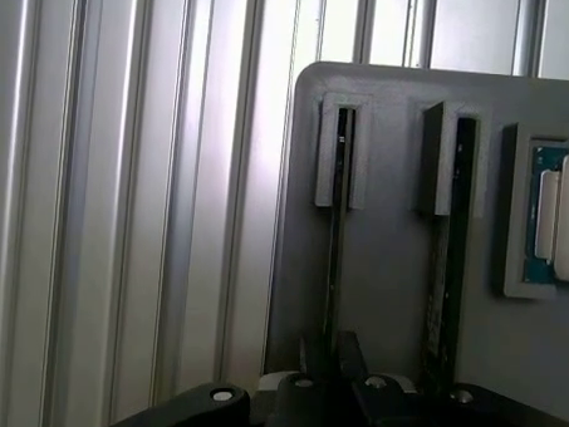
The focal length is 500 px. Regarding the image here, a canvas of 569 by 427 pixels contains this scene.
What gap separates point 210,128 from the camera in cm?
17.9

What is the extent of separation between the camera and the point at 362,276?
0.560 ft

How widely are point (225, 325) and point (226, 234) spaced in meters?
0.033

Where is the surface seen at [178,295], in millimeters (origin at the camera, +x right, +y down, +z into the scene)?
(-39, 30, 183)

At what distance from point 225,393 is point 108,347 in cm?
9.3

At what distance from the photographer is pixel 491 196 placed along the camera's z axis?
0.168 m

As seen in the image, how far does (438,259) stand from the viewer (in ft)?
0.532

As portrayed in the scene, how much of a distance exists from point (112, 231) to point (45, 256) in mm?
26

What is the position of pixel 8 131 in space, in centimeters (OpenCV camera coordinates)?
(-10.1, -3.0, 17.9)

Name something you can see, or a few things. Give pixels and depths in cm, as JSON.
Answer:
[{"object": "grey holder", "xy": [390, 101], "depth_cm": 16.8}]

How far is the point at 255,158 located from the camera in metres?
0.179

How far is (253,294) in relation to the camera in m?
0.180

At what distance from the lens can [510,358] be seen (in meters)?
0.172

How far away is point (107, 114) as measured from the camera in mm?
178

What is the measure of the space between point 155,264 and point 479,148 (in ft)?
0.382
